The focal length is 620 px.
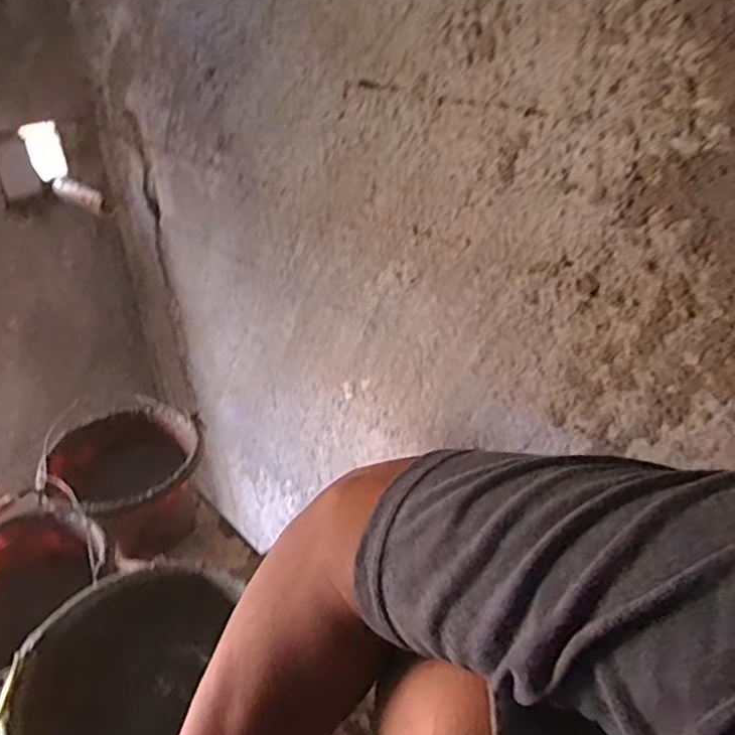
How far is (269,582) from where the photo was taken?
0.330 metres

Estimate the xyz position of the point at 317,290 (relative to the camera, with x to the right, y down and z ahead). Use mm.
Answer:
(-106, -159, 1296)

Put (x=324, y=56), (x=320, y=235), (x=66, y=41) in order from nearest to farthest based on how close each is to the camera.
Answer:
(x=324, y=56)
(x=320, y=235)
(x=66, y=41)

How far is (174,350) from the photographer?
2.149 metres

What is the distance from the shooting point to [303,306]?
1.363 metres

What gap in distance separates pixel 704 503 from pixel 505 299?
757 mm

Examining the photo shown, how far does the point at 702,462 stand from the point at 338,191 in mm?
724

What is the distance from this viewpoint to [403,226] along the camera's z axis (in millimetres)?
1044

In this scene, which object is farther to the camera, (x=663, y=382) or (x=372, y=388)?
(x=372, y=388)

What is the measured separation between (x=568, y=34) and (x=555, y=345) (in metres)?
0.389

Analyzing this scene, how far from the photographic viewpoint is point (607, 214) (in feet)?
2.561

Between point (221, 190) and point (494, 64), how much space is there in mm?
778

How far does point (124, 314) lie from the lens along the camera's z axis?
2052 mm

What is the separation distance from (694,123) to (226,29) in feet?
2.912

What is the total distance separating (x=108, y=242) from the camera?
6.338 ft

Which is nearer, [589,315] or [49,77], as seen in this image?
[589,315]

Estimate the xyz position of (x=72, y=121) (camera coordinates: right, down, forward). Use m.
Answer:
(-0.861, -0.717, 1.799)

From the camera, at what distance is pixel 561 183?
0.810 meters

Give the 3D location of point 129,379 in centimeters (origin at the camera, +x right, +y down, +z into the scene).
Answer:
(-83.5, 4.2, 213.1)

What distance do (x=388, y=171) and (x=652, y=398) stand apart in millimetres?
530

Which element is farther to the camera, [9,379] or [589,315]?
[9,379]

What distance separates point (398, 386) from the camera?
47.83 inches

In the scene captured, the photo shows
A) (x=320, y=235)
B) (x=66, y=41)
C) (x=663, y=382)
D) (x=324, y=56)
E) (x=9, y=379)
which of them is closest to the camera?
(x=663, y=382)
